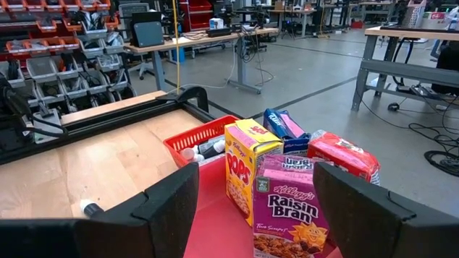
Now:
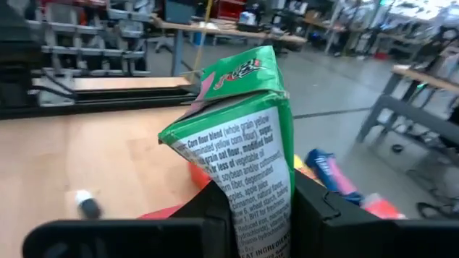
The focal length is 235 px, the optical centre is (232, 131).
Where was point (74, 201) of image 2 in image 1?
[80, 210]
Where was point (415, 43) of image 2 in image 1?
[388, 3]
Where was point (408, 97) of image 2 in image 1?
[391, 56]
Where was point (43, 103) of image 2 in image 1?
[37, 141]
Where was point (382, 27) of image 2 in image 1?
out of view
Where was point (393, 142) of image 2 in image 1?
[388, 101]
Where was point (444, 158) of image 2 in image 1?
[442, 104]
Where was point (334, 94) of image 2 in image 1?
[320, 72]
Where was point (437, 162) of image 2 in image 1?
[436, 110]
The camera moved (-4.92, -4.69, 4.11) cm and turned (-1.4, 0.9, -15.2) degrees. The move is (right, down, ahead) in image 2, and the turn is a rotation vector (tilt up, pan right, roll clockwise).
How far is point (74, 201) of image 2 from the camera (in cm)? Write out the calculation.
In image 1: (80, 210)
Lens distortion: small
Without the rotation = (80, 210) rotated by (1.4, -0.9, 15.2) degrees = (61, 161)
Shift in y = 161 - 201 = -40 px
Pixels from centre = 161 - 131 = 30 px
Depth = (focal length * move down - pixels from centre * move ahead) / shift = (235 * (-4.69) - 30 * 4.11) / (-40) = (-1102.15 - 123.3) / (-40) = -1225.45 / (-40) = 30.6 cm
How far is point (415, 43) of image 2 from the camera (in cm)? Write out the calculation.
In image 1: (388, 3)
Lens distortion: small
Without the rotation = (388, 3) rotated by (1.4, -0.9, 15.2) degrees = (413, 42)
Shift in x = 413 - 415 = -2 px, too small to triangulate
Depth by eye ≈ 537.4 cm
